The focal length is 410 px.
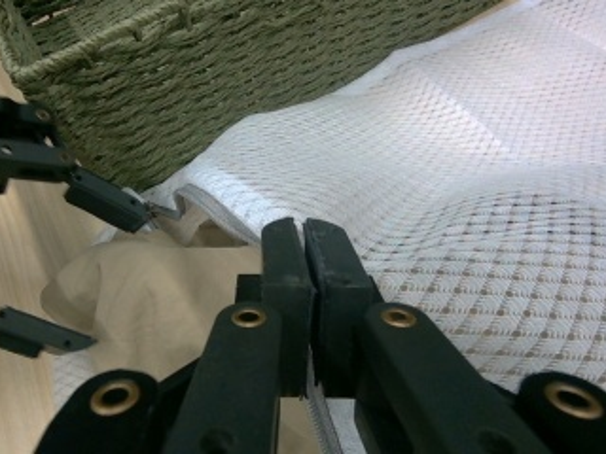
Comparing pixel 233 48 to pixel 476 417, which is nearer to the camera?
pixel 476 417

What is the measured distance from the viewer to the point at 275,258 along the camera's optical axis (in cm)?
8.8

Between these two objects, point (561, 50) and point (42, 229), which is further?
point (561, 50)

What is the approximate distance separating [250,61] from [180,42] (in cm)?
5.1

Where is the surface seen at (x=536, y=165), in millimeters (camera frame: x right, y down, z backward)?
(146, -39, -272)

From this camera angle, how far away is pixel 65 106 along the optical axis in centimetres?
19.3

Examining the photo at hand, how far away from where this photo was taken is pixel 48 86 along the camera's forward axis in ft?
0.590

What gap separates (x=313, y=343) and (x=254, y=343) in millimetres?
22

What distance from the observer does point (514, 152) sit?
0.285 m

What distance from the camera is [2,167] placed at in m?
0.164

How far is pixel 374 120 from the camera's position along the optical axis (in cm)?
30.4

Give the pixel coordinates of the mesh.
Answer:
(478,190)

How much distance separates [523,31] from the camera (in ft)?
1.143

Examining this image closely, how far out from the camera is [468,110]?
305mm

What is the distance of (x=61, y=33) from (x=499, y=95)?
0.388m

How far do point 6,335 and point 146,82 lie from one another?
0.139 m

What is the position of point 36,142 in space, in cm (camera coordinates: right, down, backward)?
(-12.7, -4.0, -18.5)

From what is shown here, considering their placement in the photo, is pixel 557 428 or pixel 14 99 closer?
pixel 557 428
